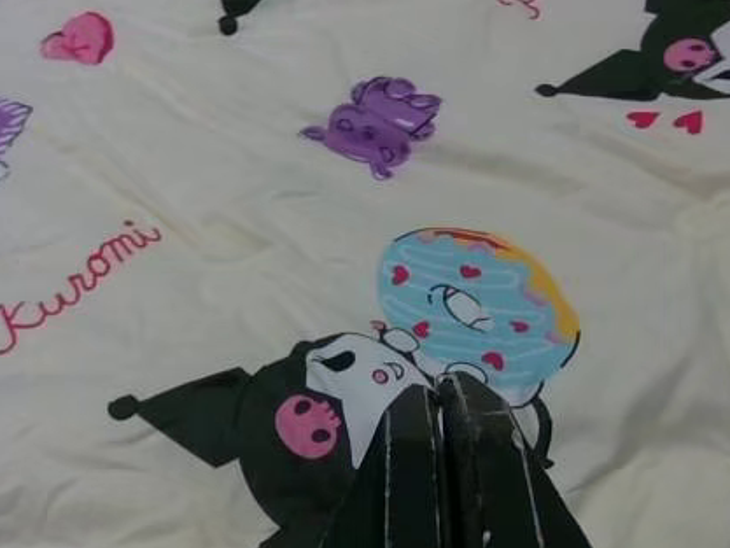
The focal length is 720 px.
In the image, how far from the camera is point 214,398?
42.3 centimetres

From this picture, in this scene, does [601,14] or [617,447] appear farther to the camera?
[601,14]

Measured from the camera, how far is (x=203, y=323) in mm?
467

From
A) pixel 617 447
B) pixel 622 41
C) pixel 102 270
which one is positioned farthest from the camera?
pixel 622 41

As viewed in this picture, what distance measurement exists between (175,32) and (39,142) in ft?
0.537

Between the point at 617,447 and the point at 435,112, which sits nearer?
the point at 617,447

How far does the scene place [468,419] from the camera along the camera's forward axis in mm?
86

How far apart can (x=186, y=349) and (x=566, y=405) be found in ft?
0.766

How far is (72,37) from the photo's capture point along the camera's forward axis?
2.247ft

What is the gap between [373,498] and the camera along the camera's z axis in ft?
0.260

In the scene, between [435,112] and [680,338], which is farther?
[435,112]

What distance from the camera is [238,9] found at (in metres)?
0.682

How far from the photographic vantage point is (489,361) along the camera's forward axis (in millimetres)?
422

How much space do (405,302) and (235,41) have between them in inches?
12.94

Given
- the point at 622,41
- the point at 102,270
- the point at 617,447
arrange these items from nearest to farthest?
1. the point at 617,447
2. the point at 102,270
3. the point at 622,41

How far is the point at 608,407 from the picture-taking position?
0.399 m

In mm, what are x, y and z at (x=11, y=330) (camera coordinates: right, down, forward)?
(-234, 38, 483)

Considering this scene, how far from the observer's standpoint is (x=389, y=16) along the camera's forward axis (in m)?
0.654

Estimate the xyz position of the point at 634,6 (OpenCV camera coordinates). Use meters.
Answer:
(0.233, -0.229, 0.630)

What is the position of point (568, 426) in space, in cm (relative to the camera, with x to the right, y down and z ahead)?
(11.5, 8.6, 39.7)

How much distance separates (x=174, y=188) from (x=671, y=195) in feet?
1.180

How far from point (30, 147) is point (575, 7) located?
47.1 cm

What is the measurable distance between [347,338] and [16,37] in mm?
476
